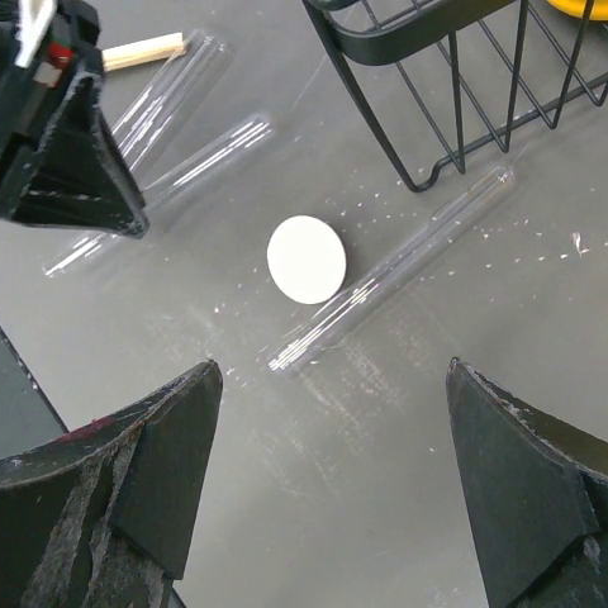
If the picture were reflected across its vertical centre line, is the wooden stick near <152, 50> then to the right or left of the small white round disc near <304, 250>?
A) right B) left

A

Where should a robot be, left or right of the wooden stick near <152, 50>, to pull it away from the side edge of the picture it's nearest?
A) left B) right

B

